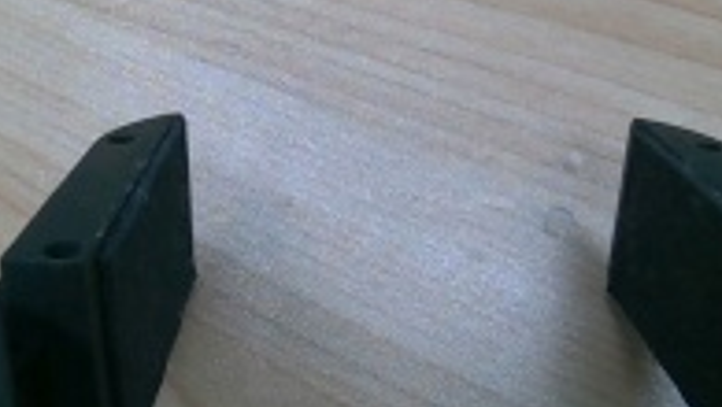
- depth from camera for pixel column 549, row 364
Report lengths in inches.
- 4.2 inches
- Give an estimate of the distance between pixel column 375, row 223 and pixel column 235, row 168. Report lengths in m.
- 0.022 metres
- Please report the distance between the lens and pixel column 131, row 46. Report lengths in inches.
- 4.9 inches
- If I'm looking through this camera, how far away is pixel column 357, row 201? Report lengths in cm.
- 11.6 centimetres
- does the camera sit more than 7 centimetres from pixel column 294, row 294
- yes
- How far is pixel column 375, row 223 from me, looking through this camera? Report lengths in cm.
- 11.4 centimetres
